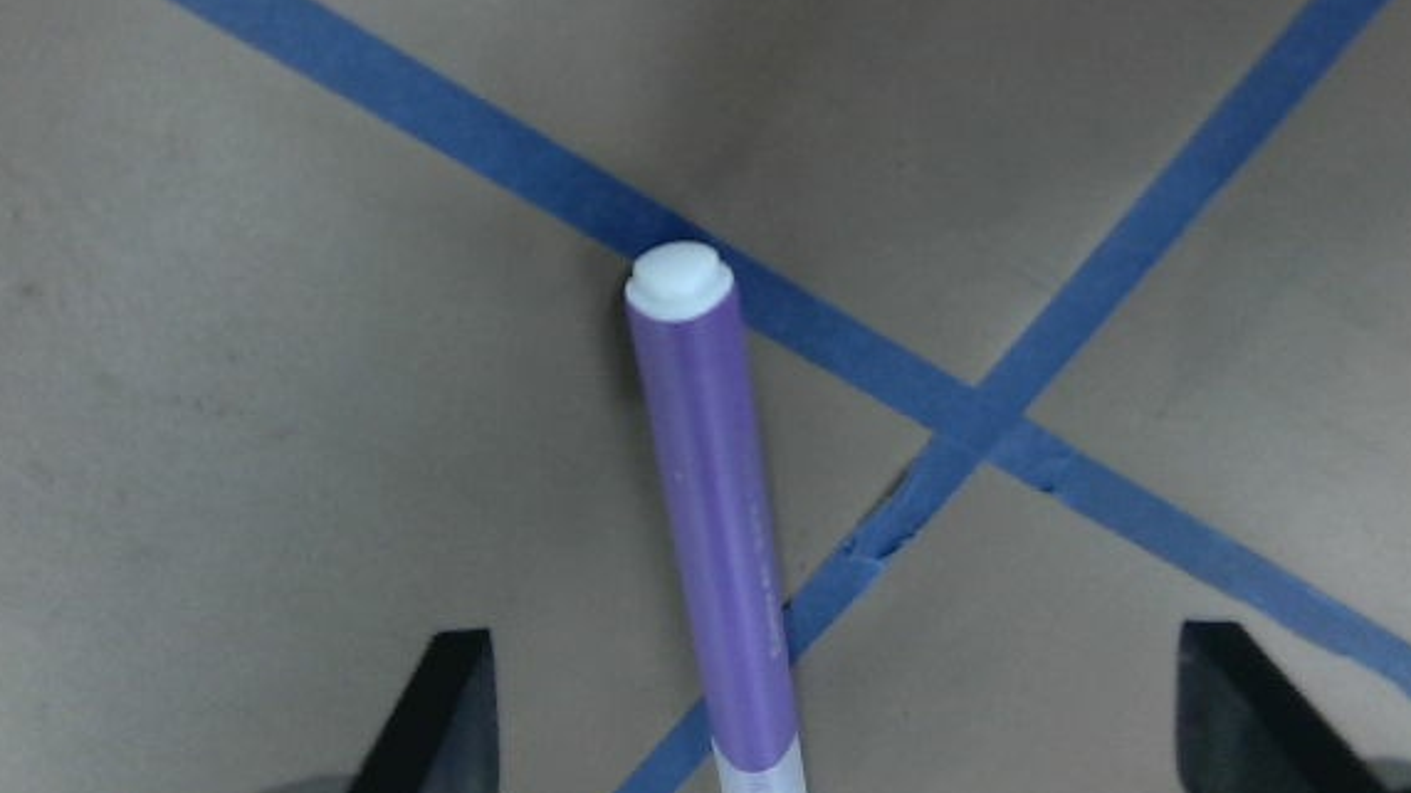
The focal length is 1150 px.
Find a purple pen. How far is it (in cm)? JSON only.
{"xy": [680, 297], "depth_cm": 16.0}
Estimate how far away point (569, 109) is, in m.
0.158
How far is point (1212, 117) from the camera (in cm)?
16.9
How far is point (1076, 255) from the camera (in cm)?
17.7
